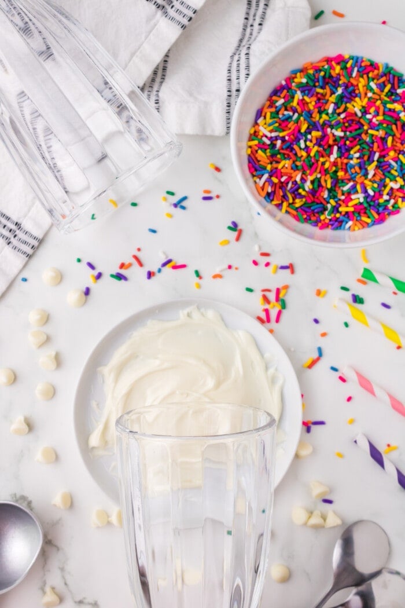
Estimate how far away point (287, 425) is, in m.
0.575
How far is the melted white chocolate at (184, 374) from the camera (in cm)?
57.3
